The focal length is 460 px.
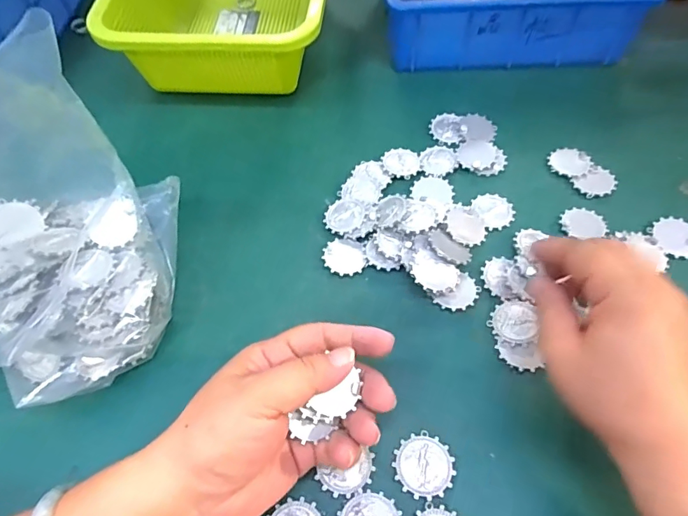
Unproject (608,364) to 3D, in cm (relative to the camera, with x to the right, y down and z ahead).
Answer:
(11.8, 4.8, 20.5)

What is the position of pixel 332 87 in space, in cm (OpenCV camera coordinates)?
(-1.1, -16.5, 44.4)

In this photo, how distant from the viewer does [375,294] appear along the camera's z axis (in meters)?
0.323

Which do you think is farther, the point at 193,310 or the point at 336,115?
the point at 336,115

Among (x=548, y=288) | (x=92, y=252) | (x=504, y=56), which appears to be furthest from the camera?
(x=504, y=56)

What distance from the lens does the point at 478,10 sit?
1.321 ft

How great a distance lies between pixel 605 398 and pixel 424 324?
0.123 meters

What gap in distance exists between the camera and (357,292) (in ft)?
1.069

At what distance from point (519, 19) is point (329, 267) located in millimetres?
286

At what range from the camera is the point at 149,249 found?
0.313m

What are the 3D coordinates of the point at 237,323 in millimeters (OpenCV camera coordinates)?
(-74, 45, 319)

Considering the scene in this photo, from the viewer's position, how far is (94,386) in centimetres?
28.0

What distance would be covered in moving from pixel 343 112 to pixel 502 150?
147 millimetres

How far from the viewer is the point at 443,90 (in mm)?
433

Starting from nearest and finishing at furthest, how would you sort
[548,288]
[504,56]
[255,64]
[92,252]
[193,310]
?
1. [548,288]
2. [92,252]
3. [193,310]
4. [255,64]
5. [504,56]

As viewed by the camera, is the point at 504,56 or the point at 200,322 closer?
the point at 200,322

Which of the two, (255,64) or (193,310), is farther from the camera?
(255,64)

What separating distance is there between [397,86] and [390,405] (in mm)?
313

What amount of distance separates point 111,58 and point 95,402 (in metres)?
0.346

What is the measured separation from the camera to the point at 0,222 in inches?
11.95

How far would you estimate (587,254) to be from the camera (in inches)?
9.04

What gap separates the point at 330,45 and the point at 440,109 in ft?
0.457

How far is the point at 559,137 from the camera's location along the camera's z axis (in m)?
0.400
